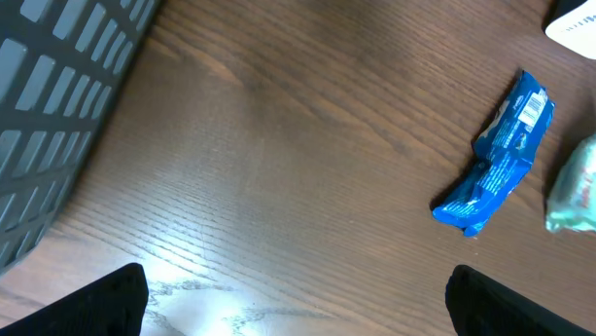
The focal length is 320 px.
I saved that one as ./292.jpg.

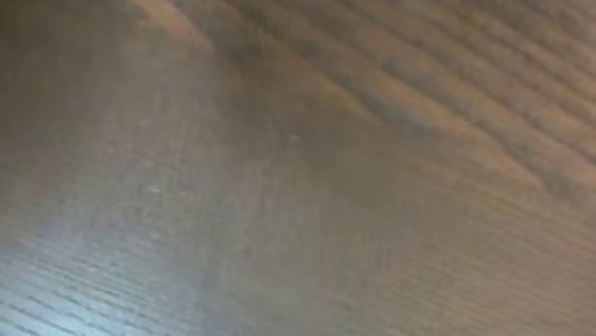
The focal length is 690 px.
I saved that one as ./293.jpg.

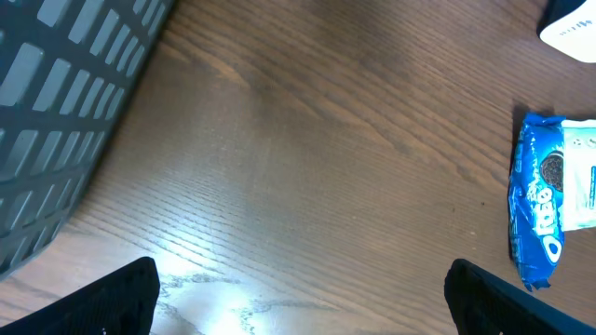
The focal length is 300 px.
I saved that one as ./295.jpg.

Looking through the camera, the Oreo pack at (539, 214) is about 0.337 m away.
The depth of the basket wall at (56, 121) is 0.173 m.
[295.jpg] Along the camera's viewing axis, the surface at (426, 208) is 0.336 m out.
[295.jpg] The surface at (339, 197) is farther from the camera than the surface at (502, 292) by 0.243 m.
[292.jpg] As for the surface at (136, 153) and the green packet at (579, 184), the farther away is the green packet at (579, 184).
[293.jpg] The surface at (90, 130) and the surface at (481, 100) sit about 0.170 m from each other.
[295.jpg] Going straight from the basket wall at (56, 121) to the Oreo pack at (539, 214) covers 0.449 m.
